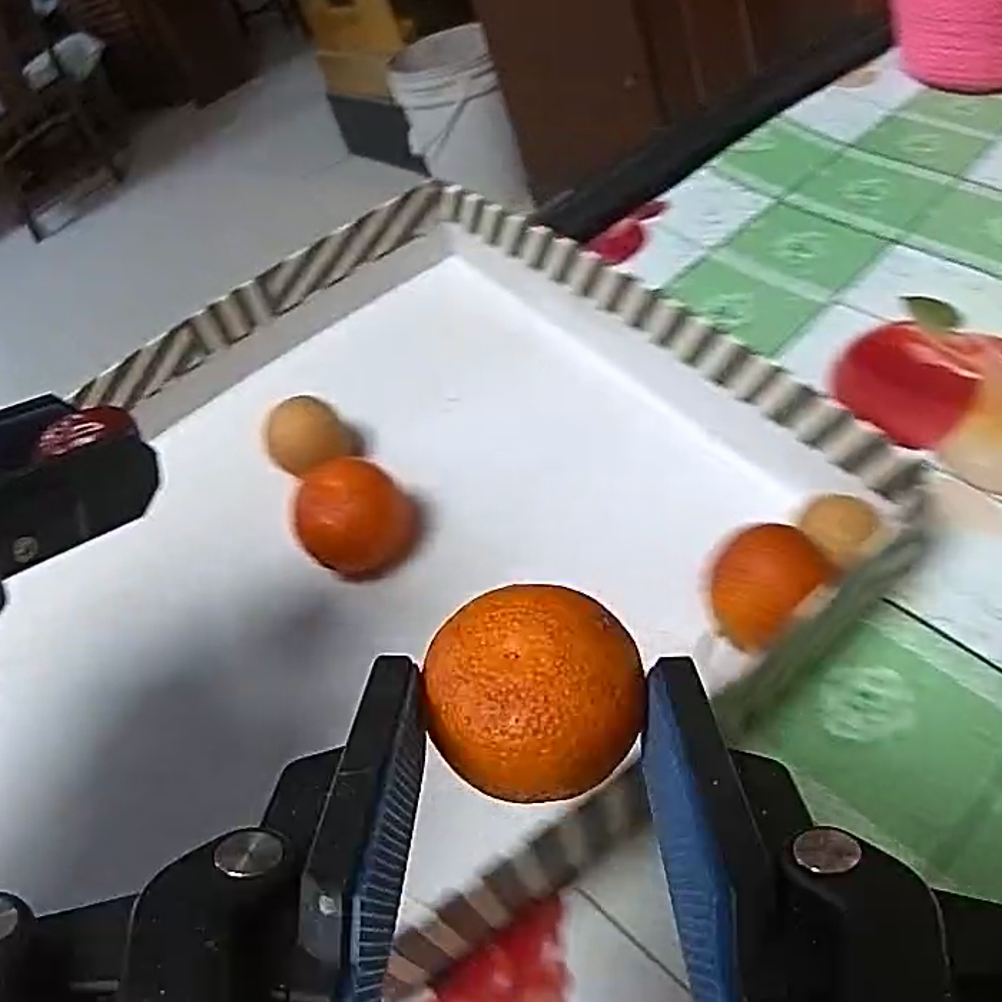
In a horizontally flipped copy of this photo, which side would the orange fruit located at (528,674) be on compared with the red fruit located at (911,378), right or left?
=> right
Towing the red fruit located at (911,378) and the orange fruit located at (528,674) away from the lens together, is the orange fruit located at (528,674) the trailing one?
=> yes
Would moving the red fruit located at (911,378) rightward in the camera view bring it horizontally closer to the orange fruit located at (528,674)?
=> no
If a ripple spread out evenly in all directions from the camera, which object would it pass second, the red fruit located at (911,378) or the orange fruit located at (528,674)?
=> the red fruit
